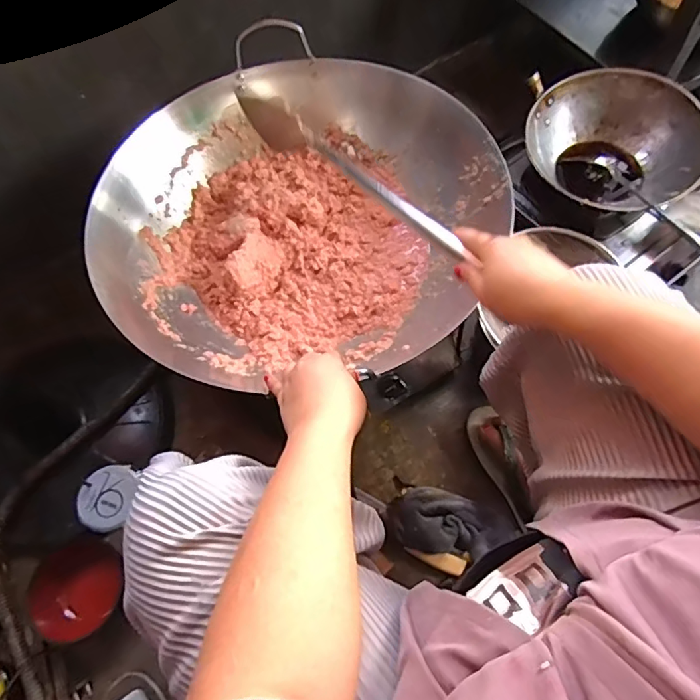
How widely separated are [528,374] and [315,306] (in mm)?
364

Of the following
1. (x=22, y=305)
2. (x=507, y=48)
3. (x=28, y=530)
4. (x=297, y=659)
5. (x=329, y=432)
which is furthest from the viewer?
(x=507, y=48)

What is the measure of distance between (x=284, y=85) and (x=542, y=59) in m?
0.64

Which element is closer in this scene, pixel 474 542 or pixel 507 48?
pixel 474 542

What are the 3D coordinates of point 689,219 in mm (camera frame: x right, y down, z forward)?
(572, -220, 866)

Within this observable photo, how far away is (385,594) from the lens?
1.350 ft

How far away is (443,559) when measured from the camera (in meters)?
0.77

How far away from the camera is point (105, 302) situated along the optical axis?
677 millimetres

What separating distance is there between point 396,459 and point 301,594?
1.882 ft

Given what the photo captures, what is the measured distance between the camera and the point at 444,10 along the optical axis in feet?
3.69

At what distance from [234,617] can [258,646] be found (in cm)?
2.6

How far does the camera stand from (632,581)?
246 millimetres

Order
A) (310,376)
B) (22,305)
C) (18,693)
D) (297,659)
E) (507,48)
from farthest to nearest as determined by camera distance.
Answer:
(507,48)
(22,305)
(18,693)
(310,376)
(297,659)

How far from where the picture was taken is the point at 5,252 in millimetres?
983

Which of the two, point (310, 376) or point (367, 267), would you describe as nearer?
point (310, 376)

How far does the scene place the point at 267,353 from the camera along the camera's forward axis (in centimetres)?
73.9

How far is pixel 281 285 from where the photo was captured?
0.81 metres

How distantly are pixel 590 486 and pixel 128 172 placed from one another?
30.09 inches

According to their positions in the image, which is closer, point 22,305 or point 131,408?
point 131,408

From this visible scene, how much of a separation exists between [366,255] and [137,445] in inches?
19.94

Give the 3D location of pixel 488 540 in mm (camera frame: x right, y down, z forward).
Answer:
(213, 294, 791)

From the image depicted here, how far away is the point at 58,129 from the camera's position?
887 mm

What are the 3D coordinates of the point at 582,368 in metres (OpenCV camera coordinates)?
(0.206, 0.017, 0.456)
